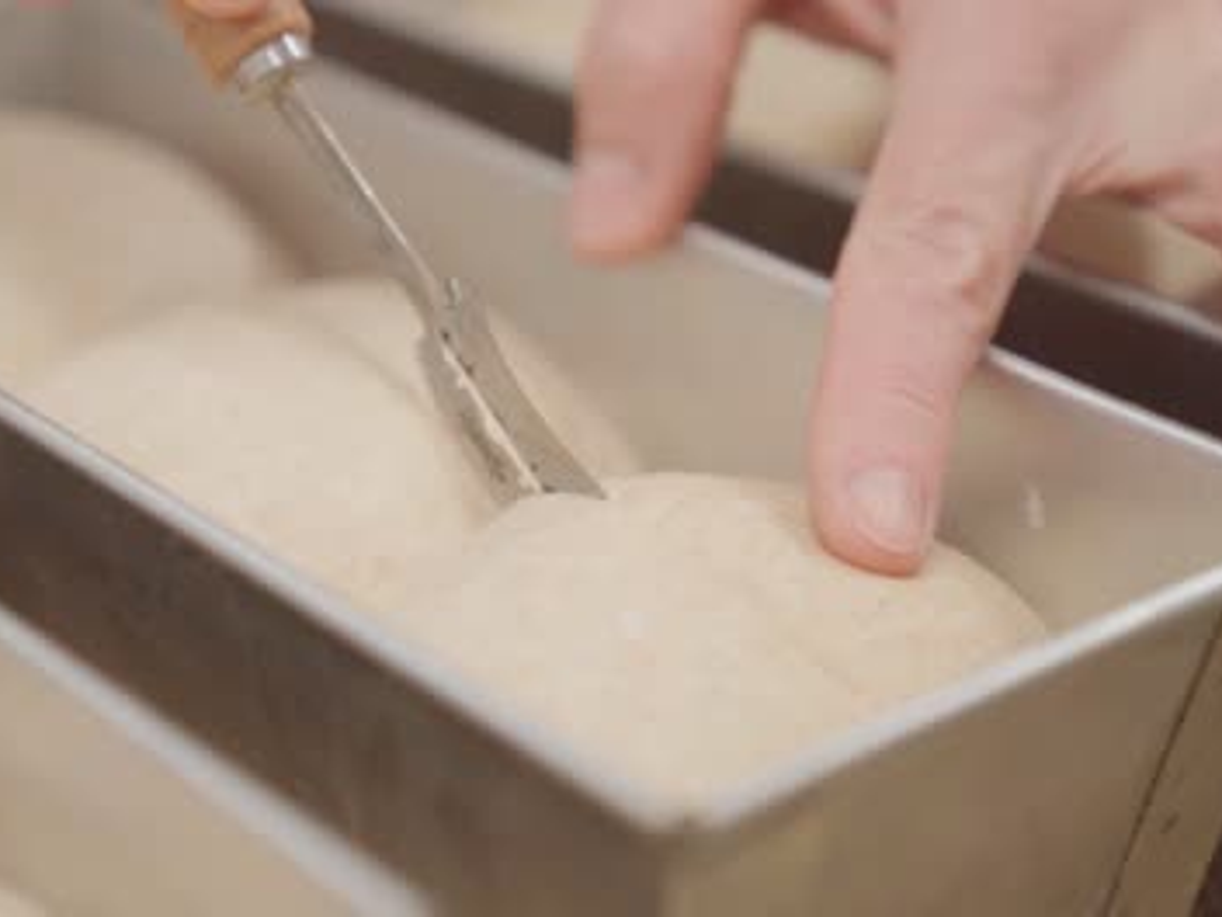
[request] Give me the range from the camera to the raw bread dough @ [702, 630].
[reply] approx. 44.8 centimeters
